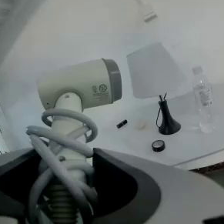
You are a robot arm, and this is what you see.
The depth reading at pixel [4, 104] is 178.9 centimeters.
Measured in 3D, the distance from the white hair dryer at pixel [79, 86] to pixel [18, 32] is 174.6 centimeters.
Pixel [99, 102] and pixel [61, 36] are 109.0 centimeters apart.
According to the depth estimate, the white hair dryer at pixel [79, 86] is 14.7 centimeters from the camera.
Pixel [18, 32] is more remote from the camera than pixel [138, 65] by 56.7 centimeters.
